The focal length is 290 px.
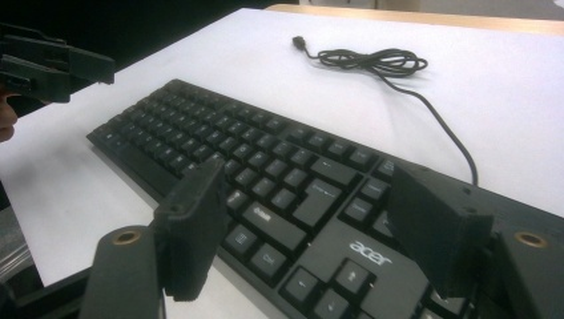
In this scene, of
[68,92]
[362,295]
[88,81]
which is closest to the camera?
[362,295]

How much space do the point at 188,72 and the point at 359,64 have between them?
249 mm

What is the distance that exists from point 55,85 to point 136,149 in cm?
8.4

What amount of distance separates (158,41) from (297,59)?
1.177 feet

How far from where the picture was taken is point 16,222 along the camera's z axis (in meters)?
0.279

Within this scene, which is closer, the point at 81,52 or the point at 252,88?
the point at 81,52

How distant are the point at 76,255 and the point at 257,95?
23.3 centimetres

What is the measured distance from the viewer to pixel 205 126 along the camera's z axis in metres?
0.275

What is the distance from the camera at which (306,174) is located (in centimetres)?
20.5

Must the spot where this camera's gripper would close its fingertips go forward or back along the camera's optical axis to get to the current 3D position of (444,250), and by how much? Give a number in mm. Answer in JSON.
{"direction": "back", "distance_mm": 42}

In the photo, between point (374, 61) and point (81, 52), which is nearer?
point (81, 52)

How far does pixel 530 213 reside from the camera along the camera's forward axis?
15.6 cm

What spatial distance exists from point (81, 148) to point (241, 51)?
0.845 feet

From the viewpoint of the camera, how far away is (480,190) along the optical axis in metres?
0.173

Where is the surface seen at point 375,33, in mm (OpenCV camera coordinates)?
(132, -176, 404)

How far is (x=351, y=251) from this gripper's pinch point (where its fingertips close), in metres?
0.075

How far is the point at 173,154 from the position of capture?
0.255 metres

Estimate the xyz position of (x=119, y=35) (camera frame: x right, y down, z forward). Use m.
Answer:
(-0.308, -0.236, 0.544)

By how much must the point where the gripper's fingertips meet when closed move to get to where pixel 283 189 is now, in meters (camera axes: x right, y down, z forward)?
(-0.007, 0.014, 0.088)

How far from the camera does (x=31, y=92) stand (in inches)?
8.24

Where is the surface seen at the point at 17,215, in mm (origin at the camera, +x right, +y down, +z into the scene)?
(-244, 52, 266)

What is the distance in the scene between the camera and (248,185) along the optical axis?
21.2 cm

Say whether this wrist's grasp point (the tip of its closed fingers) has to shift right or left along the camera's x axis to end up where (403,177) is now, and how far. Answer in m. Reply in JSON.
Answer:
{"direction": "right", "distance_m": 0.029}

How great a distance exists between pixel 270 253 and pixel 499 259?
12.6 centimetres

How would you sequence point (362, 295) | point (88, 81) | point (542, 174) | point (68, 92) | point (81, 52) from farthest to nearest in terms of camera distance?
1. point (88, 81)
2. point (81, 52)
3. point (68, 92)
4. point (542, 174)
5. point (362, 295)

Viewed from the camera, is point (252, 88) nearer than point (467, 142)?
No

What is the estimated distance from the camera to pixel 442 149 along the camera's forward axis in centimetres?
22.7
